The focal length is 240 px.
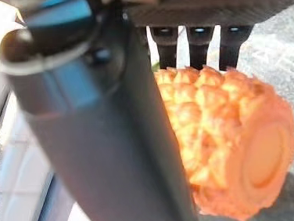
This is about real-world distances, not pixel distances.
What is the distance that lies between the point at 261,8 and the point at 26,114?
6.1 cm

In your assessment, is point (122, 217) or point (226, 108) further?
point (226, 108)

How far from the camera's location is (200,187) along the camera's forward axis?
0.094 metres

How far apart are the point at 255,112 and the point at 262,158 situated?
2.2 centimetres

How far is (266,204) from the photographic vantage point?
0.107 metres

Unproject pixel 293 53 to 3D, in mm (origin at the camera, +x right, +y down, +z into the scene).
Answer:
(100, -39, 150)

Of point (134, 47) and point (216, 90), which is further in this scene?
point (216, 90)

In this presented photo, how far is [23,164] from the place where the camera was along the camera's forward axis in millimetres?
1095

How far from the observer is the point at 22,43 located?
0.157 feet

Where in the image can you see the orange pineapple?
(232, 132)

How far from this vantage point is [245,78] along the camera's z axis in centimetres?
10.3

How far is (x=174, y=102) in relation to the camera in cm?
10.8

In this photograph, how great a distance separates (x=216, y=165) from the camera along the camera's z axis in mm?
91

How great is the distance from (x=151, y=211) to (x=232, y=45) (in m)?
0.088

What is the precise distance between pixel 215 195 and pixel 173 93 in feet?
0.154

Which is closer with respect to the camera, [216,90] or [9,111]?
[216,90]

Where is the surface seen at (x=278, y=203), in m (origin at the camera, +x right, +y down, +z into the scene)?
(0.083, 0.058, 0.146)

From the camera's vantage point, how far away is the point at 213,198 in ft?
0.308
